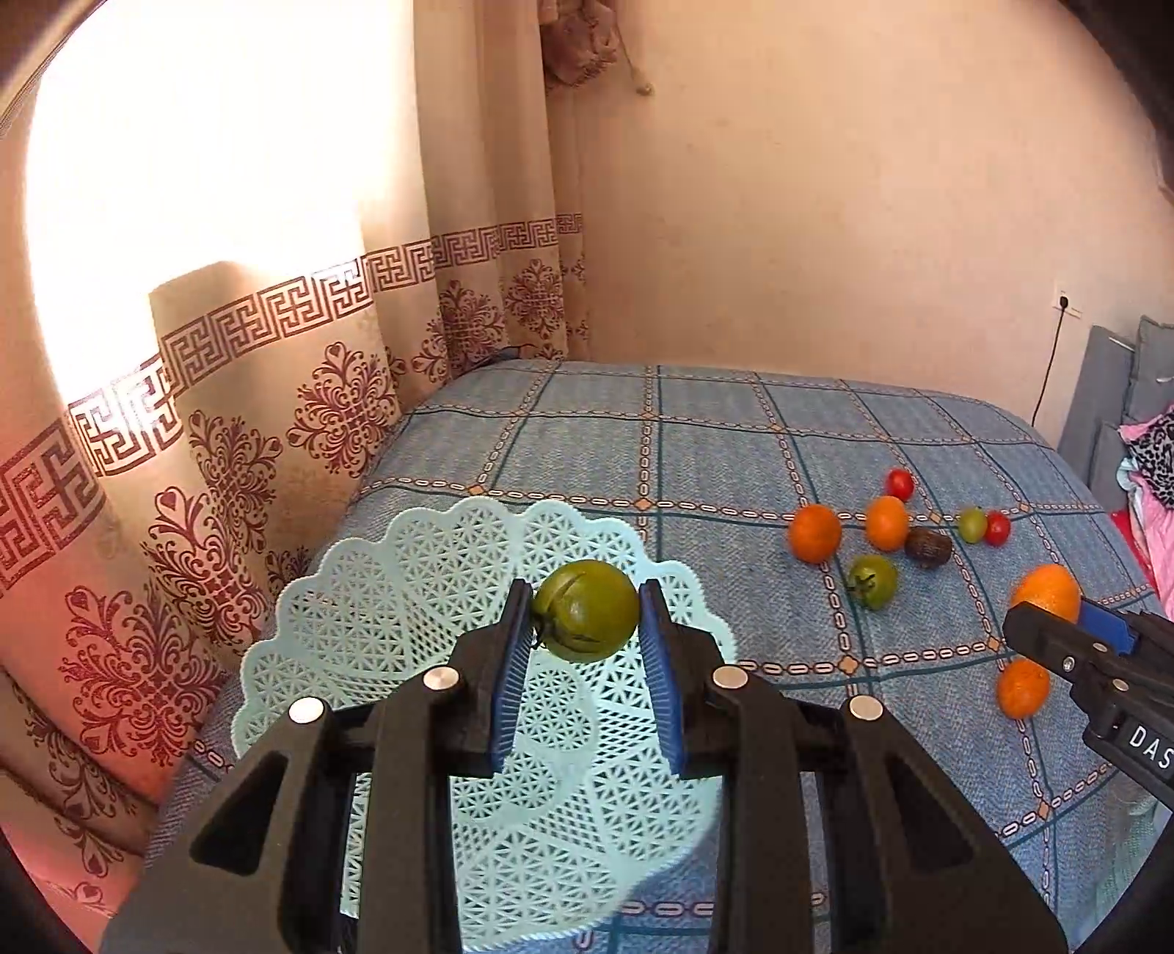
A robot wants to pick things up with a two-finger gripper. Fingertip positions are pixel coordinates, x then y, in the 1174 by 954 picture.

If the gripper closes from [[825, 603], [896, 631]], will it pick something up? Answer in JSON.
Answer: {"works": false, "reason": "misses"}

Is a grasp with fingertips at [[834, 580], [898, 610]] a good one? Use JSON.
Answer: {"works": true}

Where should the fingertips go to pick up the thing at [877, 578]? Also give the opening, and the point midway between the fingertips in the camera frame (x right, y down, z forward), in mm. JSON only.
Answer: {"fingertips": [[823, 575], [912, 603]], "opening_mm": 67, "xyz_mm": [179, 67, 236]}

